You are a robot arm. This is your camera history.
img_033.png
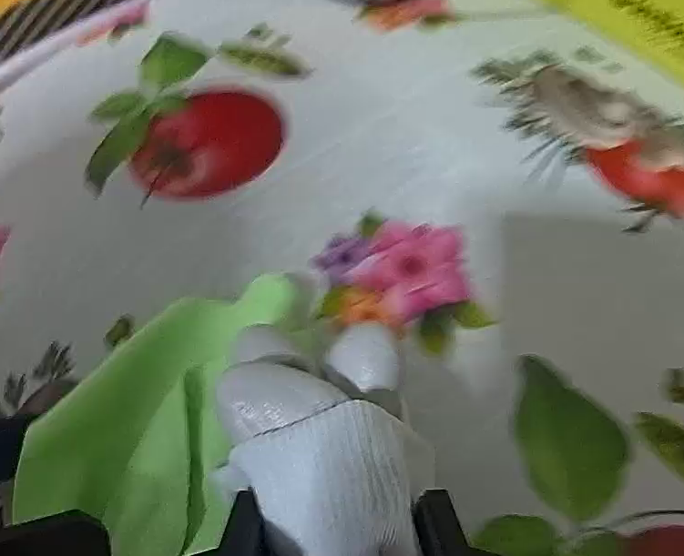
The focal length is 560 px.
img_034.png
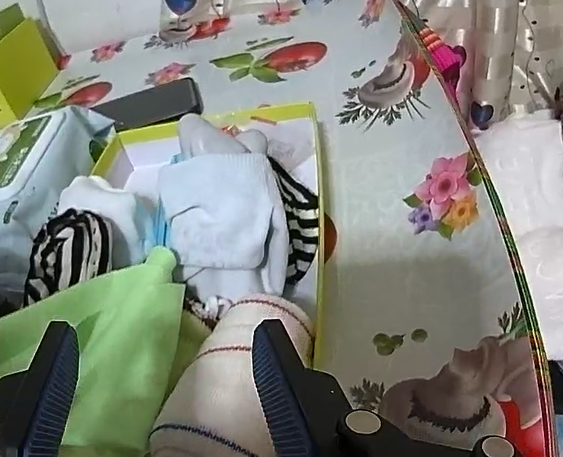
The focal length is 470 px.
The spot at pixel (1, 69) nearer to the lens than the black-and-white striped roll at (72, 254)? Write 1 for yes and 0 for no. 0
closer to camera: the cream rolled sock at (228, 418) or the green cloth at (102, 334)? cream rolled sock
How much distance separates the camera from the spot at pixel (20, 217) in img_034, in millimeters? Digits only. 246
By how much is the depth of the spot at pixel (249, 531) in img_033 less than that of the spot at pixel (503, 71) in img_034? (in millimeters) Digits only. 417
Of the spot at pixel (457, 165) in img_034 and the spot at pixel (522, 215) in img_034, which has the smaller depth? spot at pixel (457, 165) in img_034
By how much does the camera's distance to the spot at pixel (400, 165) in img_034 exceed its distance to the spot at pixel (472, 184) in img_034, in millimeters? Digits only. 53
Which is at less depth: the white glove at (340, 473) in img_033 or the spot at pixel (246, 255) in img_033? white glove at (340, 473) in img_033
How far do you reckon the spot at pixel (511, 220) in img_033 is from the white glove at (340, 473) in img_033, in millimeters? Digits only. 125
